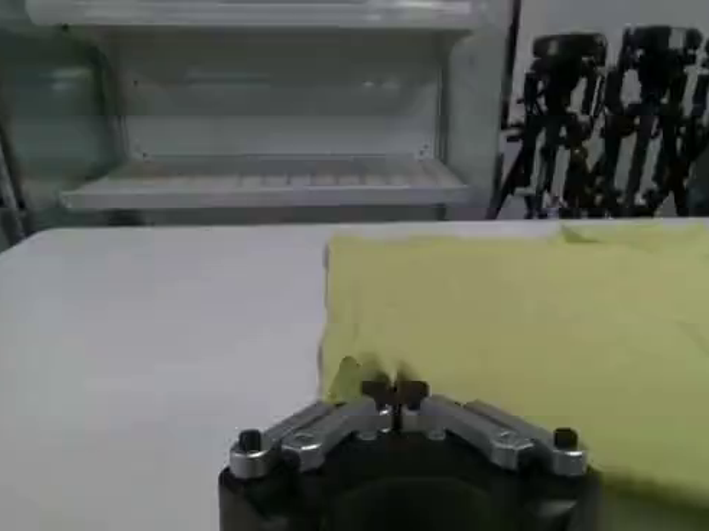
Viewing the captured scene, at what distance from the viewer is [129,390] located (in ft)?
1.03

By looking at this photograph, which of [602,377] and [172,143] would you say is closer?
[602,377]

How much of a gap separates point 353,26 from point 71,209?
2.386 feet

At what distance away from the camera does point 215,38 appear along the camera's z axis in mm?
1258

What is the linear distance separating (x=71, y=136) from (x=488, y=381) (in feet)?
3.78

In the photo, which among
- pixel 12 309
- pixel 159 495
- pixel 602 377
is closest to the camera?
pixel 159 495

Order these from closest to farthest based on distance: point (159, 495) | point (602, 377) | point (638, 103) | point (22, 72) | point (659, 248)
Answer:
point (159, 495) < point (602, 377) < point (659, 248) < point (22, 72) < point (638, 103)

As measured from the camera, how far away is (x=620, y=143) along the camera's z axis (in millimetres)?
1185

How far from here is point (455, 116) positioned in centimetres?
119.7

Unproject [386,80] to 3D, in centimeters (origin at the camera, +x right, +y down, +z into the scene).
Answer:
(8.8, -51.3, 132.0)

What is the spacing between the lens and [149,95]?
130.0cm

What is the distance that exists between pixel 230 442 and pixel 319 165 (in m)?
1.06

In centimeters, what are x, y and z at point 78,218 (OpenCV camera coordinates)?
(-64.6, -11.0, 112.5)

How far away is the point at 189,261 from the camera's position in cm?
51.3

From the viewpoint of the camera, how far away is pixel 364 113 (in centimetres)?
135.0

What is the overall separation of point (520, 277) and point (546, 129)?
84.7 cm

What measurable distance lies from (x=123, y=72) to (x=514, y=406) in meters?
1.36

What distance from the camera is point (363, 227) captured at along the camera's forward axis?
0.61 m

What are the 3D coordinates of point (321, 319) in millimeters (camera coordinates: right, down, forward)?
(-28, 45, 400)

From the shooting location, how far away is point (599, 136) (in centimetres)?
120.3

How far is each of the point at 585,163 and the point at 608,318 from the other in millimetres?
799

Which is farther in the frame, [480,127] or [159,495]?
[480,127]
